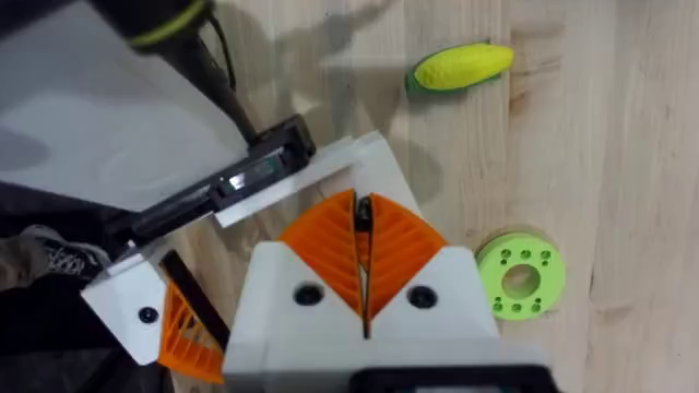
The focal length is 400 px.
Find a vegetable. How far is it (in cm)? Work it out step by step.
Location: (461, 66)
Edges: (405, 76), (512, 60)
Span in the image = √((512 − 405)² + (76 − 60)²) = 108 px
Physical span ≈ 9.1 cm
Distance = focal length × physical span / span in the image = 400 × 9.1 / 108 = 33.7 cm
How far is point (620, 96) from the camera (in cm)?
36.9
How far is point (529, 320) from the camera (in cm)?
42.6
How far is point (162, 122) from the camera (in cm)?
14.2
